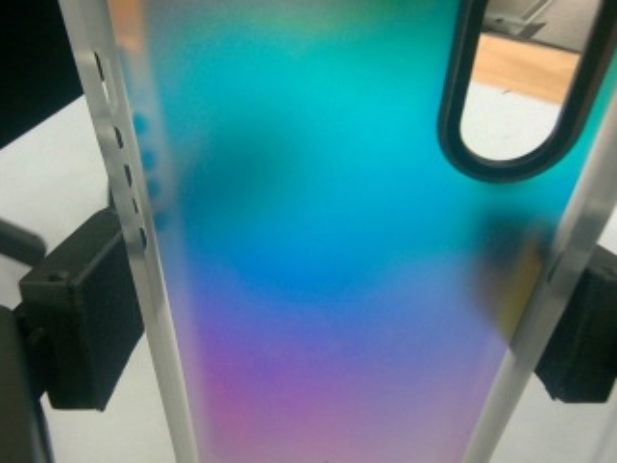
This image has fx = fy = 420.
Seen from the camera, of the spot at (349,396) and the spot at (508,91) the further one is the spot at (508,91).
With the spot at (278,269) set to zero depth, the spot at (62,427) sits at eighteen centimetres.
The scene depth at the spot at (10,207) is thirty-eight centimetres.
The spot at (78,190) appears at a camera distance of thirty-eight centimetres.
Between the spot at (278,269) and the spot at (10,207), the distance is forty-two centimetres.
The z-distance from the camera to the spot at (122,390) is twenty-six centimetres.
distance from the spot at (122,390) to the spot at (508,91) is roughly thirty-seven centimetres
